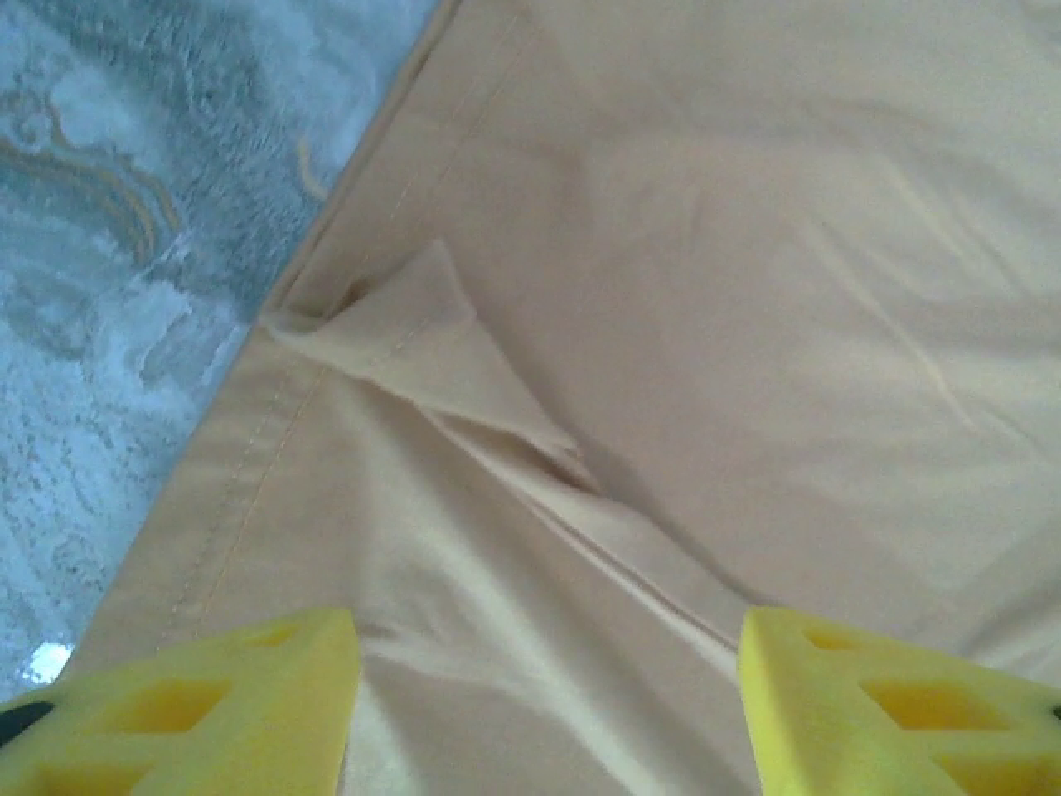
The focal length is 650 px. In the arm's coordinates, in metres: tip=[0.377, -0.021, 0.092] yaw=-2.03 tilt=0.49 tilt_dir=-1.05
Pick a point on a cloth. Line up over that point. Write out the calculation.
Cloth: at (660, 330)
Going straight down, the gripper lands at: (464, 525)
Gap right in the image ≈ 0.053 m
Gap up in the image ≈ 0.049 m
Image right, in the arm's axes = (cos(yaw), sin(yaw)) = (cos(-2.03), sin(-2.03)) = (-0.443, -0.896)
Image up, in the arm's axes = (-sin(yaw), cos(yaw)) = (0.896, -0.443)
Move = gap right × image right + gap up × image up = 0.053 × (-0.443, -0.896) + 0.049 × (0.896, -0.443) = (0.020, -0.069) m
New position = tip + move = (0.377, -0.021) + (0.020, -0.069) = (0.397, -0.090) m
Distance to move = √(0.020² + (-0.069)²) = 0.072 m
Lined up to begin with (within 0.02 m)? 0.072 ≥ 0.02, so no
